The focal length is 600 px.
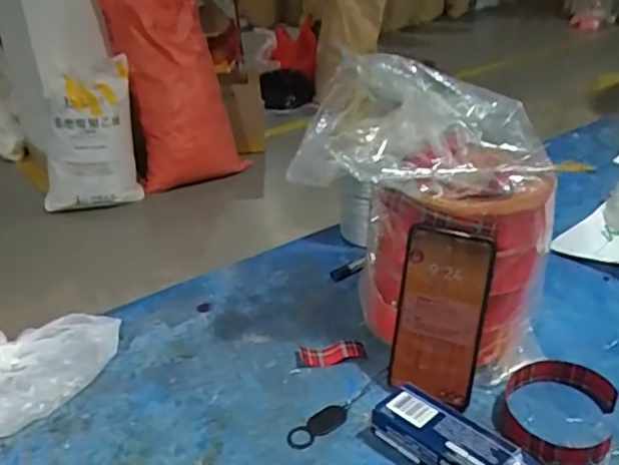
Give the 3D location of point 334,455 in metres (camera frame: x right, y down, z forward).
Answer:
(0.021, 0.190, 0.515)

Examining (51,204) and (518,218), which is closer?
(518,218)

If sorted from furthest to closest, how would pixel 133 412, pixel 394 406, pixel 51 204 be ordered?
pixel 51 204 → pixel 133 412 → pixel 394 406

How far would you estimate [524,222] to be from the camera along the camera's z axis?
1.707 feet

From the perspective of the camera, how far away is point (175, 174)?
2.614m

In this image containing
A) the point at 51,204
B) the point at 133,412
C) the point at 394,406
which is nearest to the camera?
the point at 394,406

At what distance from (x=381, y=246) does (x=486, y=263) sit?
0.124 metres

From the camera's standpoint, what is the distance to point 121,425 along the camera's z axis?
551 millimetres

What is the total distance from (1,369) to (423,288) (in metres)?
0.415

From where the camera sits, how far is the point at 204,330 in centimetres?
66.6

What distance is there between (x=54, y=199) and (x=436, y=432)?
2229mm

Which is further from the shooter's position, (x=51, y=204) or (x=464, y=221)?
(x=51, y=204)

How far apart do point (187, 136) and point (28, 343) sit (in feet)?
6.242

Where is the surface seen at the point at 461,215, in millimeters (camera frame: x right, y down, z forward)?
(131, -14, 522)

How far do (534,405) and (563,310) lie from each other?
6.01 inches

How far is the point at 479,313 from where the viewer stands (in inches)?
20.55

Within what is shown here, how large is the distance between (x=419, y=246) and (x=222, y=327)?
0.818 ft

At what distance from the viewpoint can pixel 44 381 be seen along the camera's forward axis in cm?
58.0

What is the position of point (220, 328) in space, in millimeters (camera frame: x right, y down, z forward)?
(-98, 106, 667)

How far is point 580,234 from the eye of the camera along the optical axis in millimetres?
796

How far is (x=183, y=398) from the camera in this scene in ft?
1.894

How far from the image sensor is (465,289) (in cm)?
51.9

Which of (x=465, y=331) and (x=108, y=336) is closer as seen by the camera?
(x=465, y=331)
